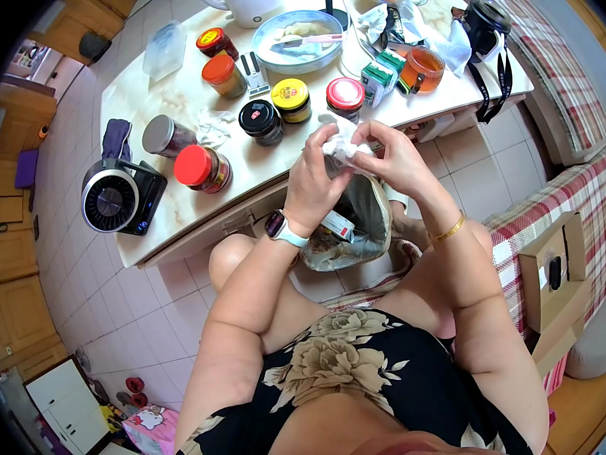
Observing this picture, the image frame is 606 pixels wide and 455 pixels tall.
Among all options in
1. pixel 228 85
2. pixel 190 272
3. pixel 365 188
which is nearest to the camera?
pixel 228 85

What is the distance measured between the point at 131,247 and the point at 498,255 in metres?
0.991

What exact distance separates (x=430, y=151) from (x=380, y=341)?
79.3 centimetres

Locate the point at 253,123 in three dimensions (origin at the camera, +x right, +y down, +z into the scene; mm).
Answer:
(-86, -178, 364)

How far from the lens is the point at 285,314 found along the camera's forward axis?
0.434 meters

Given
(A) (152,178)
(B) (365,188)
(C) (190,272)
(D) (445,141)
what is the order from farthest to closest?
(C) (190,272)
(D) (445,141)
(B) (365,188)
(A) (152,178)

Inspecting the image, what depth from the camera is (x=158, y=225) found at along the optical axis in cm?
49.6

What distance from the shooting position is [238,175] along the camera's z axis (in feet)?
1.538

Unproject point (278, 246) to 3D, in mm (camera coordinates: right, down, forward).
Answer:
(-36, 28, 337)

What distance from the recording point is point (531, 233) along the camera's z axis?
42.4cm

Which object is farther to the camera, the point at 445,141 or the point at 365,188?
the point at 445,141

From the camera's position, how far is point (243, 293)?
0.331 metres

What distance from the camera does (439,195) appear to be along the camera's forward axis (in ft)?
0.859

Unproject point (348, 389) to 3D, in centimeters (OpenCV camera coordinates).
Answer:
(5.1, 19.4, 22.7)

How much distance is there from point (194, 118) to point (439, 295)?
2.140ft

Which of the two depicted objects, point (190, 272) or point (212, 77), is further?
point (190, 272)

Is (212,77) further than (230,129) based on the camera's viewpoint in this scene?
No

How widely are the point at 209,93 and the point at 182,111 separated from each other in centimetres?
8.4

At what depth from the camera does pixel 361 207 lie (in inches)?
26.97

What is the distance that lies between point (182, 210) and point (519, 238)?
2.893 ft

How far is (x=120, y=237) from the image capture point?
0.519 metres

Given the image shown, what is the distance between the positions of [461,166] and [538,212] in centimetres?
41.4

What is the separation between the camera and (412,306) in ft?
1.357
